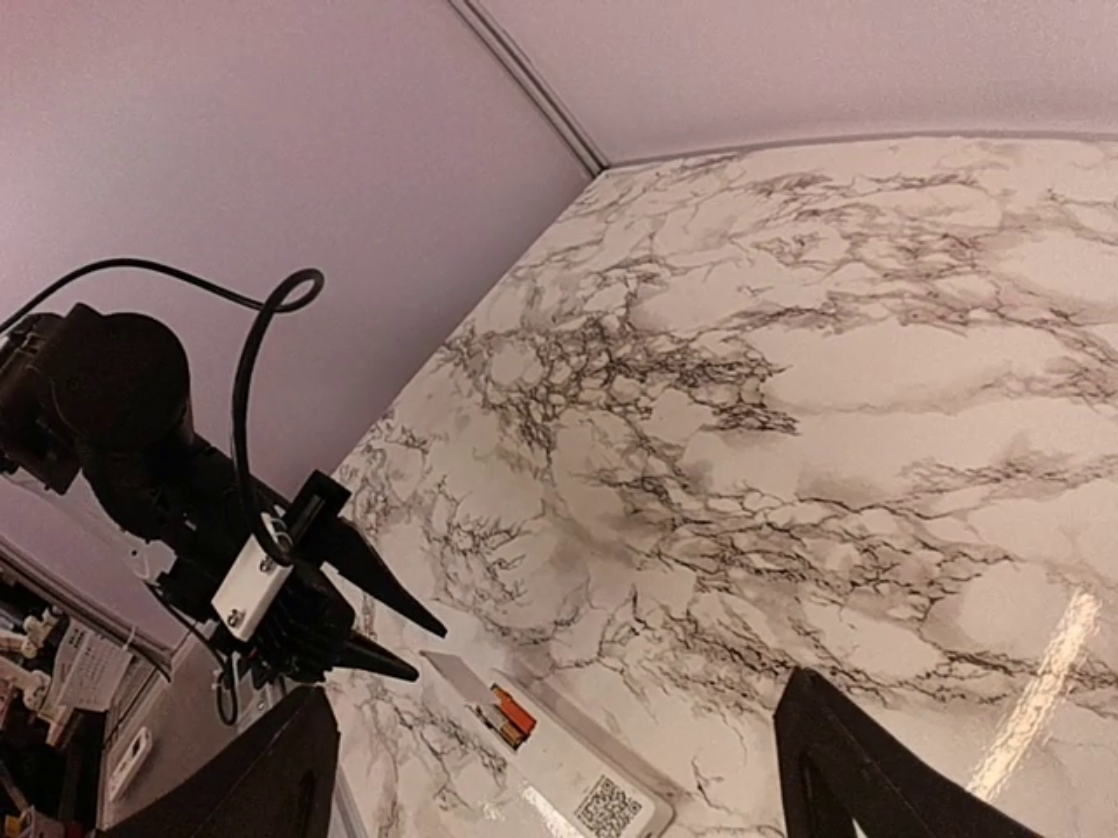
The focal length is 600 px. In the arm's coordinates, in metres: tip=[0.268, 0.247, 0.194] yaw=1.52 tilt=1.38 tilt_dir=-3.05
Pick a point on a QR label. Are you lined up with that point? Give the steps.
QR label: at (607, 812)
Spot straight below the gripper: (823, 821)
Gap right in the image ≈ -0.093 m
Gap up in the image ≈ 0.024 m
Image right, in the arm's axes = (cos(yaw), sin(yaw)) = (cos(1.52), sin(1.52)) = (0.051, 0.999)
Image up, in the arm's axes = (-sin(yaw), cos(yaw)) = (-0.999, 0.051)
Move = gap right · image right + gap up · image up = -0.093 · (0.051, 0.999) + 0.024 · (-0.999, 0.051) = (-0.029, -0.092) m
Target = tip + move = (0.268, 0.247) + (-0.029, -0.092) = (0.239, 0.155) m
Distance to move = √((-0.029)² + (-0.092)²) = 0.096 m
Lined up (within 0.02 m)? 0.096 ≥ 0.02, so no
